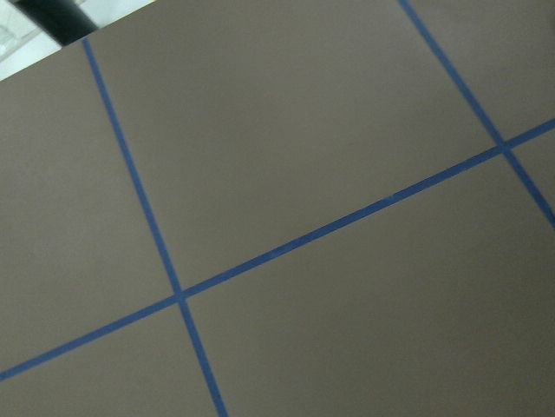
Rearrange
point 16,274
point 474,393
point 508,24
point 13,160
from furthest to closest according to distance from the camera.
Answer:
point 13,160, point 16,274, point 508,24, point 474,393

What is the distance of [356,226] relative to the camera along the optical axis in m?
0.447

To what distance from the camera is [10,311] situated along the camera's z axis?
0.494m

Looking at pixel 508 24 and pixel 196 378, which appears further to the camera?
pixel 508 24

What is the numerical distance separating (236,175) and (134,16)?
28.5cm

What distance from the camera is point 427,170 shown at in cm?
44.8

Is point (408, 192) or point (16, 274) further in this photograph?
point (16, 274)

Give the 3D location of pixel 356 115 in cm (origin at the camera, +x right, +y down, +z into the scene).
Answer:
(9.3, -11.2, 47.7)

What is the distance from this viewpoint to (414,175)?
449mm

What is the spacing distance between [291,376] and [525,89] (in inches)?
16.00

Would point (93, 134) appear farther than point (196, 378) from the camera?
Yes

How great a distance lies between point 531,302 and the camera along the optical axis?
40.2 centimetres

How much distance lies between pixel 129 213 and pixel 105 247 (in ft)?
0.164

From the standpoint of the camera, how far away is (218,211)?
1.572ft

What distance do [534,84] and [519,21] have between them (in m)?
0.083

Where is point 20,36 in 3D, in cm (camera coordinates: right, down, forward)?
(-45.4, -30.6, 70.6)

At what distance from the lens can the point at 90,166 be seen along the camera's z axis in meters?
0.522

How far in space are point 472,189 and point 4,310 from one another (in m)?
0.569

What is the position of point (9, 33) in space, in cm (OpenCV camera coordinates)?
(-47.6, -31.5, 71.1)

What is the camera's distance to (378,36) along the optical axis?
1.626 feet

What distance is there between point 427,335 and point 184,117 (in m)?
0.382

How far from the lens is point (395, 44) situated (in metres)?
0.489

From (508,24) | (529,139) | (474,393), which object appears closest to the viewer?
(474,393)
